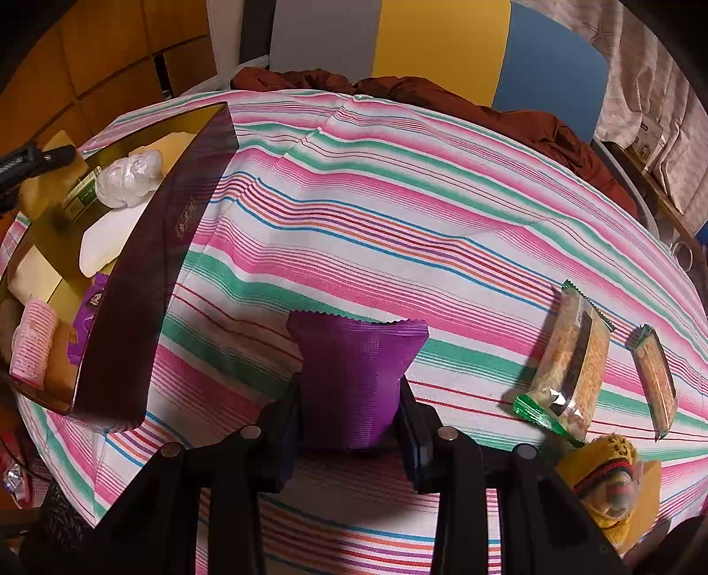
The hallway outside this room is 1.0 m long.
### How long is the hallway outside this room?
The hallway is 1.0 m long.

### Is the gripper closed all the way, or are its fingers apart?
Its fingers are apart, with a purple packet between them.

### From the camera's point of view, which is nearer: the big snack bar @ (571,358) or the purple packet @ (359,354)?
It's the purple packet.

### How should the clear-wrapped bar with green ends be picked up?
Gently, by its sides, without crushing it.

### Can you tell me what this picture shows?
A black two-fingered gripper is at a purple packet on a striped cloth, with a box of assorted items on the left and wrapped snacks on the right.

